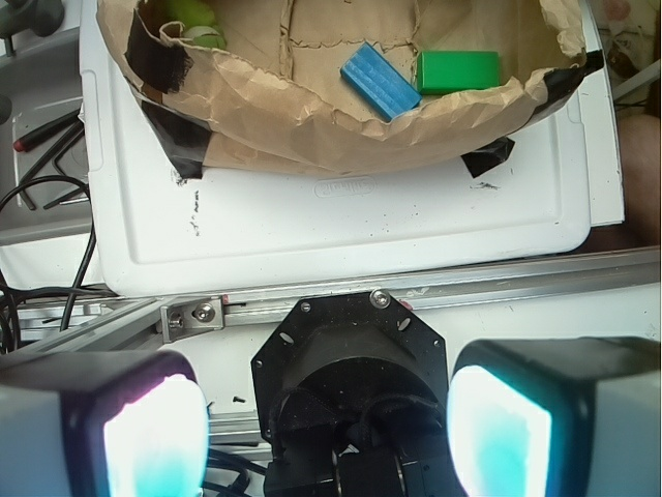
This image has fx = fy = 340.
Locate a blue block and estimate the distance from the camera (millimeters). (380,81), 271 mm
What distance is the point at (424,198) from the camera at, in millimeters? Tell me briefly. Around 286 mm.
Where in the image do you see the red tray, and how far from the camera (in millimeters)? I don't see any red tray in this image.
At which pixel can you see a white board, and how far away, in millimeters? (340,228), 290 mm
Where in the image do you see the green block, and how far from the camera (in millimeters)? (458,72), 266 mm
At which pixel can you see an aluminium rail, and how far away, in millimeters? (464,284), 281 mm
